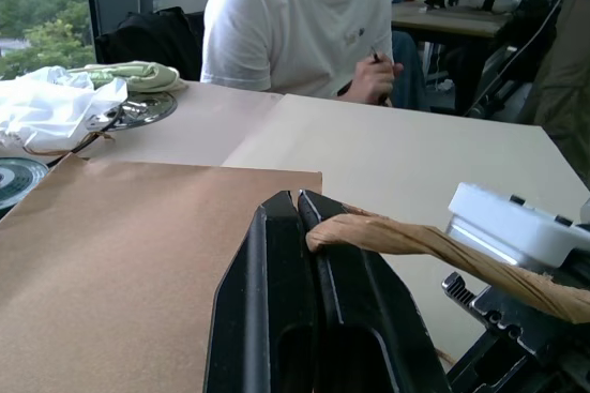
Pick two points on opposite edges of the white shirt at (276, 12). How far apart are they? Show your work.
Physical size: about 38.6 cm
Edges: (206, 6), (390, 22)
Size in the image = sqrt((390 - 206)^2 + (22 - 6)^2) = 185 px
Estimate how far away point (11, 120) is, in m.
0.451
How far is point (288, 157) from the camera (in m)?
0.484
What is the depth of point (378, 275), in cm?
6.5
